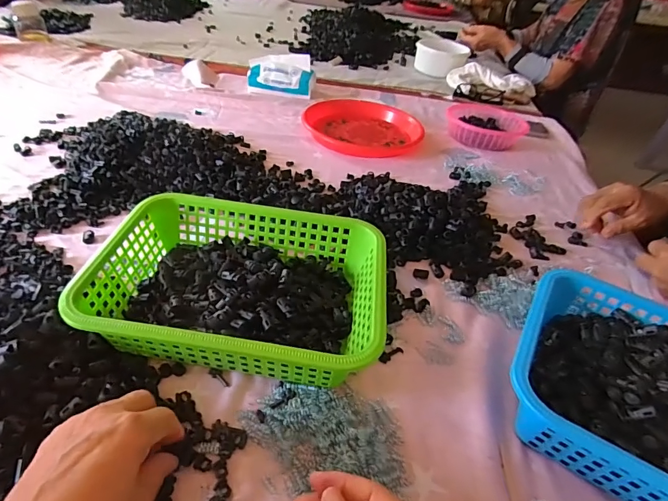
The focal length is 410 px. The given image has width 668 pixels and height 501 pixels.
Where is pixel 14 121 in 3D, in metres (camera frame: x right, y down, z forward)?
(-0.628, -0.254, 0.754)

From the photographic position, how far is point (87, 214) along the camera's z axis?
561 mm

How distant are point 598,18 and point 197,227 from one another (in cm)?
129.6

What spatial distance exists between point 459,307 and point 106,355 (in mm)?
404

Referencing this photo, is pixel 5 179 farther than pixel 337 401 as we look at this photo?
Yes

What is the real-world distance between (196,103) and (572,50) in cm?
109.5

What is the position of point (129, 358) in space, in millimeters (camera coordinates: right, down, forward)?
(-206, 109, 397)

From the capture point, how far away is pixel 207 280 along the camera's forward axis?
1.467 feet

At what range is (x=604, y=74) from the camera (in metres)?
1.343

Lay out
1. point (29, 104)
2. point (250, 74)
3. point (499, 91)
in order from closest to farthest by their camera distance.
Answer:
point (29, 104) < point (250, 74) < point (499, 91)

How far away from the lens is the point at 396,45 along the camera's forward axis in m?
1.509

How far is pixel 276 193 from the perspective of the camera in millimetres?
626

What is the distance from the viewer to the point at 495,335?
49.6cm

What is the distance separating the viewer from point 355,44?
132.2cm

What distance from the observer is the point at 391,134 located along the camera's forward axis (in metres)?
0.904

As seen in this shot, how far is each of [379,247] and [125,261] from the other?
285 mm

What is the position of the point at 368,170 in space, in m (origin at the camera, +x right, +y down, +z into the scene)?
(0.061, -0.147, 0.765)

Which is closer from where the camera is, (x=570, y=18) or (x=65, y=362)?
(x=65, y=362)

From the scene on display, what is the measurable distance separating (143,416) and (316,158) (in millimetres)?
600

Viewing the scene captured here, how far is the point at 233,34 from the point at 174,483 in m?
1.443

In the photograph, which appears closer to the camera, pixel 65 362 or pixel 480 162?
pixel 65 362

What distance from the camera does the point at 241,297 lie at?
0.429 metres

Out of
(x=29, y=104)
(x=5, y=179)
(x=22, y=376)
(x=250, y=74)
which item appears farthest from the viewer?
(x=250, y=74)
